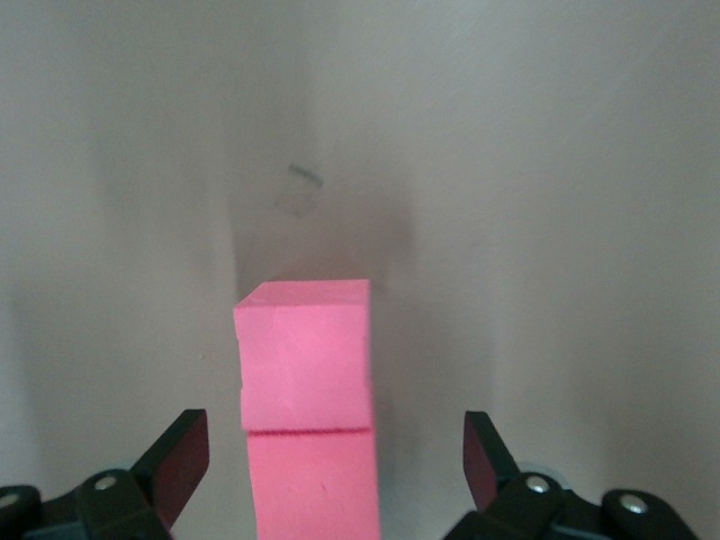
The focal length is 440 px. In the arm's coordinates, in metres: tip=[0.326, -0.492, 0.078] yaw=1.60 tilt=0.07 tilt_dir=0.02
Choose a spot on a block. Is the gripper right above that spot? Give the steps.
Block: pixel (304, 331)
Going straight down, the gripper lands at: (337, 425)
Gap right in the image ≈ -0.012 m
Gap up in the image ≈ 0.038 m
Image right, in the arm's axes = (cos(yaw), sin(yaw)) = (cos(1.60), sin(1.60)) = (-0.029, 1.000)
Image up, in the arm's axes = (-sin(yaw), cos(yaw)) = (-1.000, -0.029)
Move = gap right × image right + gap up × image up = -0.012 × (-0.029, 1.000) + 0.038 × (-1.000, -0.029) = (-0.038, -0.013) m
Target = tip + move = (0.326, -0.492) + (-0.038, -0.013) = (0.288, -0.505) m
Length of the move = √((-0.038)² + (-0.013)²) = 0.040 m
Lined up (within 0.02 m)? 0.040 ≥ 0.02, so no
